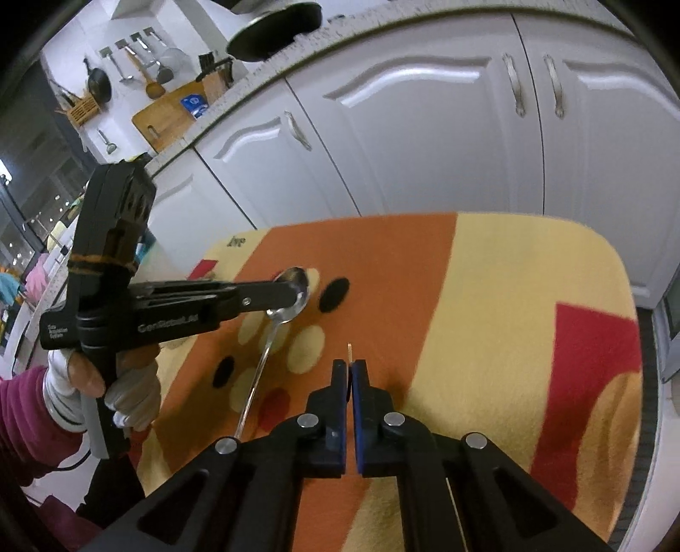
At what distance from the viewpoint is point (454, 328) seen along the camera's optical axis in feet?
0.520

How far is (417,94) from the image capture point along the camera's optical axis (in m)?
0.333

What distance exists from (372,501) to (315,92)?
602 millimetres

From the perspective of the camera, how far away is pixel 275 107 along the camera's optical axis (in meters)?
0.454

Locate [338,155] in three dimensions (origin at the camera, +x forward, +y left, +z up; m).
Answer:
(0.524, 0.008, 0.328)

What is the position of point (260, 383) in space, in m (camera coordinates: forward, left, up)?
(0.200, 0.067, -0.067)

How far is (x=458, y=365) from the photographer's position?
143 mm

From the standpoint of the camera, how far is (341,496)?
0.121 m

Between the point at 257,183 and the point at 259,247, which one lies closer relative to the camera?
the point at 259,247

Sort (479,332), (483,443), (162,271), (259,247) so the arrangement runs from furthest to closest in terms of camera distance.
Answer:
(259,247), (162,271), (479,332), (483,443)

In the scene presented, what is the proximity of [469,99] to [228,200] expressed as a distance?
0.798 meters

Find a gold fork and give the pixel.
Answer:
[349,350]

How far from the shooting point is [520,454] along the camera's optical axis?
0.309 feet

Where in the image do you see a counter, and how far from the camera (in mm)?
(238, 98), 432 mm

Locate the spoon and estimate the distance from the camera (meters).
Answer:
[267,344], 0.224 meters

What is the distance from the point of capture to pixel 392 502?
0.353 feet

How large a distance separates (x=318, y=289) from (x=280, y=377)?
87 millimetres

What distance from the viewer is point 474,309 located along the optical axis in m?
0.159

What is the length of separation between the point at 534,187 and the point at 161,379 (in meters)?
0.687

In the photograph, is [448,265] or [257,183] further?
[257,183]
